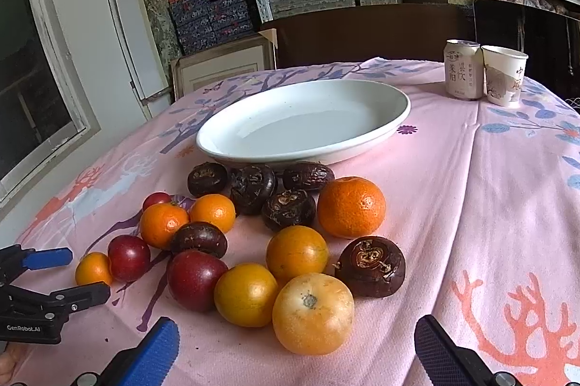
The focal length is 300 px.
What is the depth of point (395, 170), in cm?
25.7
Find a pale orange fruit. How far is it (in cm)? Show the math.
Pixel: (313, 315)
Edge pixels: (271, 312), (354, 316)
Size in the image = √((354 − 271)² + (316 − 312)²) = 83 px
True size ≈ 4.0 cm
Distance from the camera = focal length × true size / size in the image = 300 × 4.0 / 83 = 14.5 cm
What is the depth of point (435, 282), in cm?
16.2
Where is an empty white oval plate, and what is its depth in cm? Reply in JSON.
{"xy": [303, 121], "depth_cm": 36.7}
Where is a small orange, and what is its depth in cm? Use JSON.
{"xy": [94, 269], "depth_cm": 20.3}
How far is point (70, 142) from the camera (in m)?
1.065
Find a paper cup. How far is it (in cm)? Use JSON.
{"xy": [504, 76], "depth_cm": 28.9}
